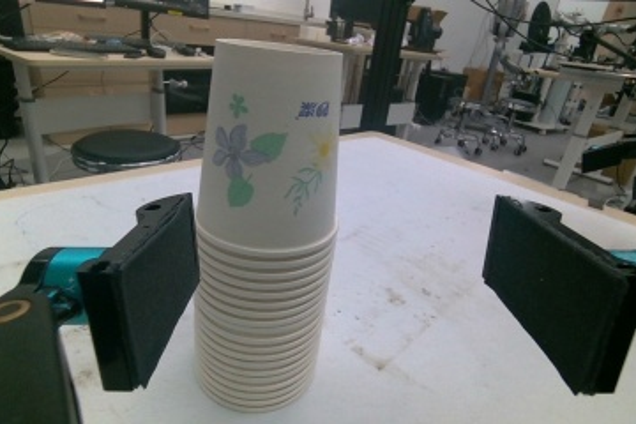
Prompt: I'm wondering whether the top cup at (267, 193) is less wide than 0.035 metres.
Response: No

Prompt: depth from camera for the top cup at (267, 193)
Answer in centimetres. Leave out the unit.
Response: 15

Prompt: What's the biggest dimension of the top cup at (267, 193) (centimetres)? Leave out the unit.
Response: 8

